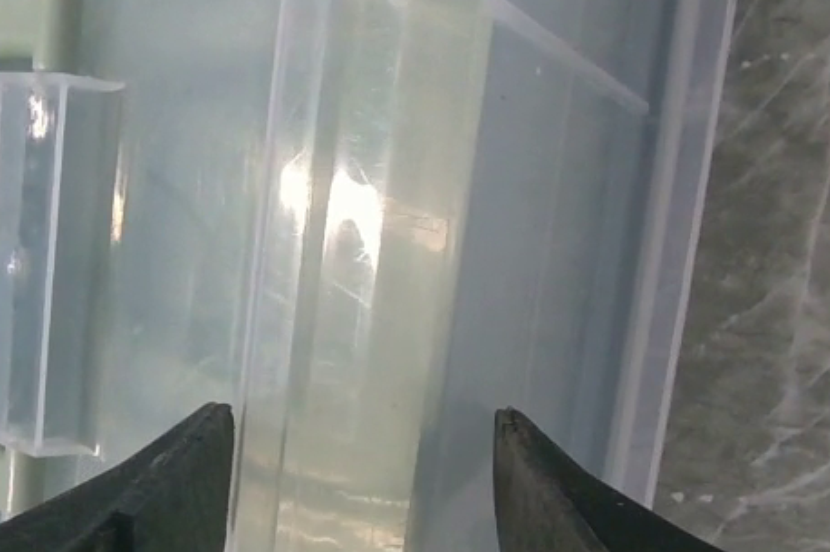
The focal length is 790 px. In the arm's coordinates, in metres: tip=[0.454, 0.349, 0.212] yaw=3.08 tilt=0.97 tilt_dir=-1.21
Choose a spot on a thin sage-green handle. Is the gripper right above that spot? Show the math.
Thin sage-green handle: at (2, 24)
Spot straight below the gripper: (362, 422)
Error right in the picture ≈ -0.085 m
Error up in the picture ≈ 0.086 m
Picture right, in the arm's axes = (cos(yaw), sin(yaw)) = (cos(3.08), sin(3.08)) = (-0.998, 0.062)
Picture up, in the arm's axes = (-sin(yaw), cos(yaw)) = (-0.062, -0.998)
Move = error right · picture right + error up · picture up = -0.085 · (-0.998, 0.062) + 0.086 · (-0.062, -0.998) = (0.079, -0.091) m
New position = tip + move = (0.454, 0.349) + (0.079, -0.091) = (0.533, 0.258) m
Length of the move = √(0.079² + (-0.091)²) = 0.121 m
Lined up (within 0.02 m)? 0.121 ≥ 0.02, so no
